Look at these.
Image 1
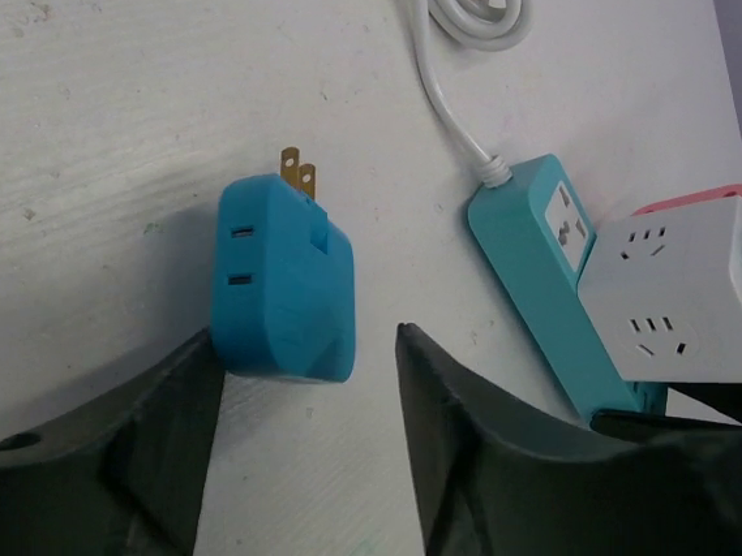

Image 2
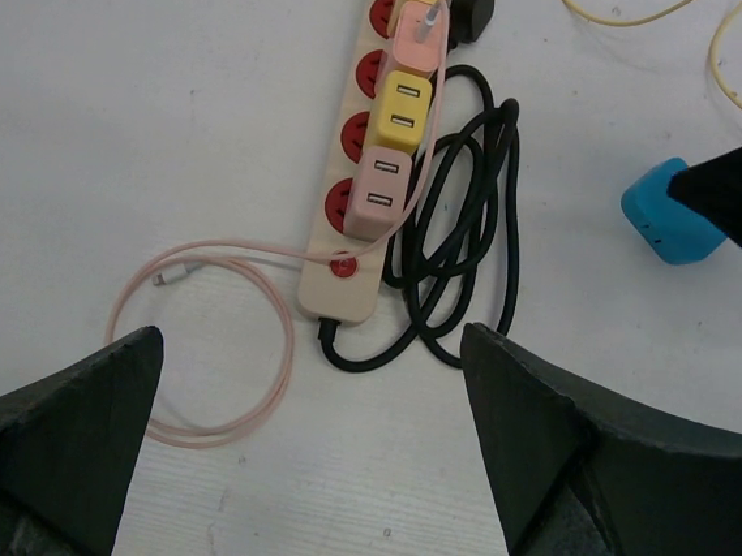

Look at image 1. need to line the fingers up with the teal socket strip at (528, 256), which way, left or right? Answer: Right.
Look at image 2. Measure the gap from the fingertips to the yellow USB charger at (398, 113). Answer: 0.153 m.
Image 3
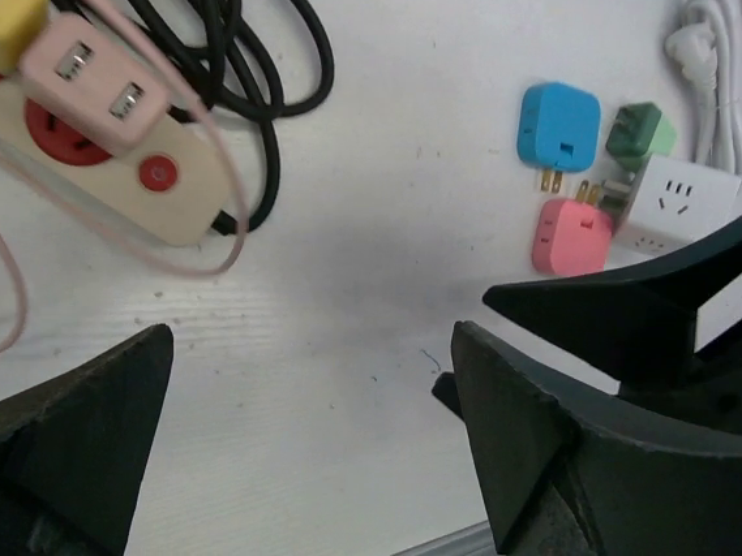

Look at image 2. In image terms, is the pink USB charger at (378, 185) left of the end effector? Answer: No.
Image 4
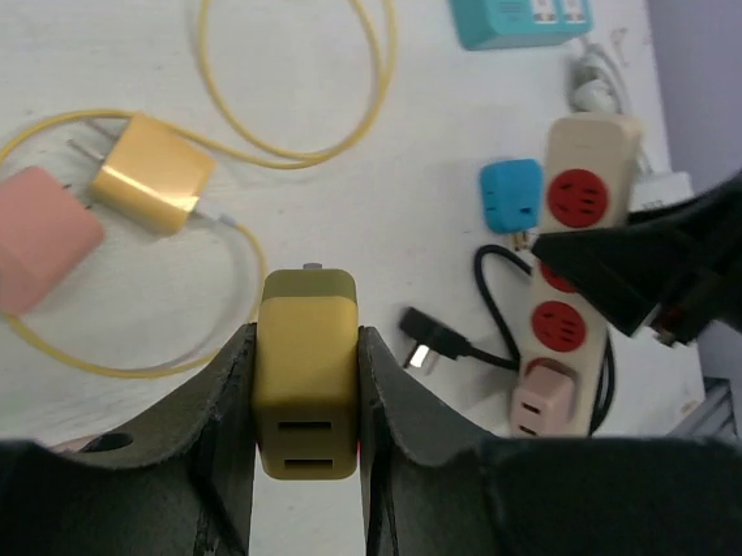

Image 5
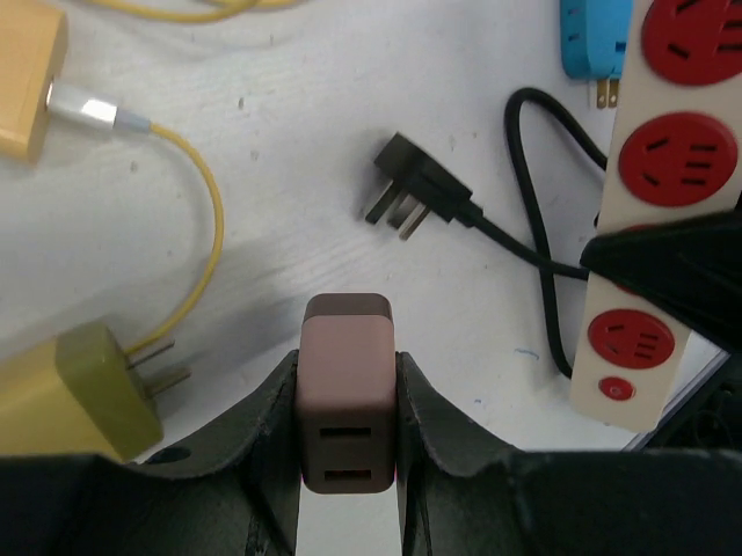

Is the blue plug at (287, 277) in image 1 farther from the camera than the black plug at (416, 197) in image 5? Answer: No.
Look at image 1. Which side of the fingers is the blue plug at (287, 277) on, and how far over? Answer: 0.006 m to the left.
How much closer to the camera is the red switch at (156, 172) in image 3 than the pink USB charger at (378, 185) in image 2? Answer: 0.047 m.
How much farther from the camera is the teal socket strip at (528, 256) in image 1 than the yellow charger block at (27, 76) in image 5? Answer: 0.118 m.
